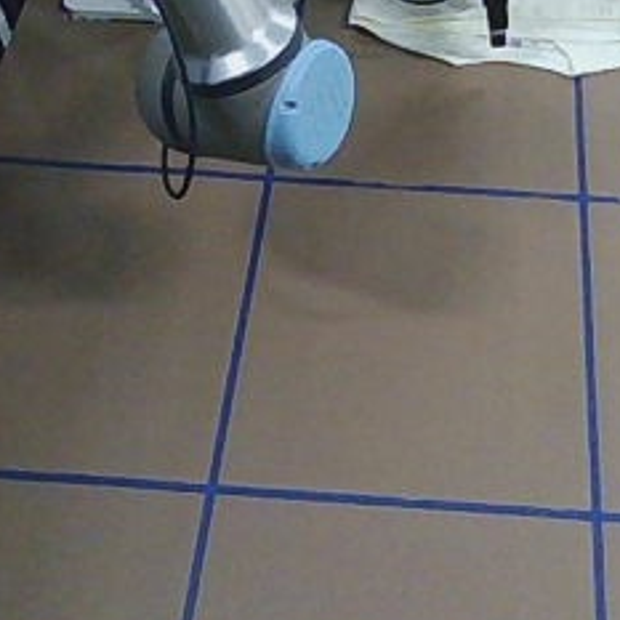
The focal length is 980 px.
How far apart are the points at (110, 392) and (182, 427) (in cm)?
9.3
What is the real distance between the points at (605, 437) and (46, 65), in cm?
88.8
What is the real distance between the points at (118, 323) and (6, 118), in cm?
36.6
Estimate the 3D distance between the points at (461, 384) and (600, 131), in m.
0.416
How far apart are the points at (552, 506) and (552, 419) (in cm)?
9.7
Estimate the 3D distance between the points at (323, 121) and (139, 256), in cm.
43.3
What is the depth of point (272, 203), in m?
1.228
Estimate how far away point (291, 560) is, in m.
0.978
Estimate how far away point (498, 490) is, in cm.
101.8
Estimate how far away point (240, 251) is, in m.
1.188
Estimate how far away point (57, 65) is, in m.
1.357
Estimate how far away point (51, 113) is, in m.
1.310
